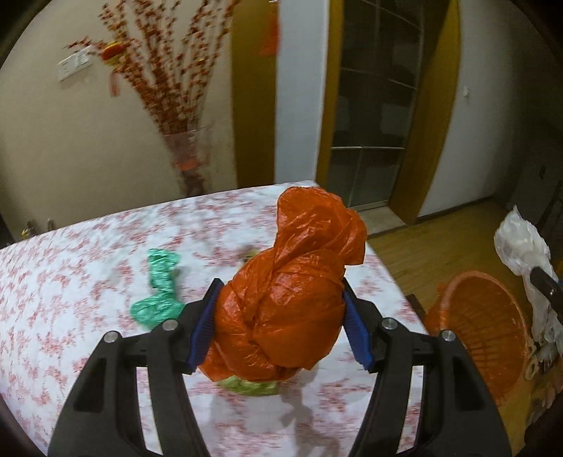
camera-nearest of the spot at pixel <190, 180> and the spot at pixel <208, 101>: the spot at pixel <190, 180>
the spot at pixel <437, 244> depth value: 140.3 centimetres
the spot at pixel <208, 101> distance from the spot at pixel <452, 291>: 83.4 centimetres
farther from viewpoint the spot at pixel <205, 69> vs the spot at pixel <241, 346>: the spot at pixel <205, 69>
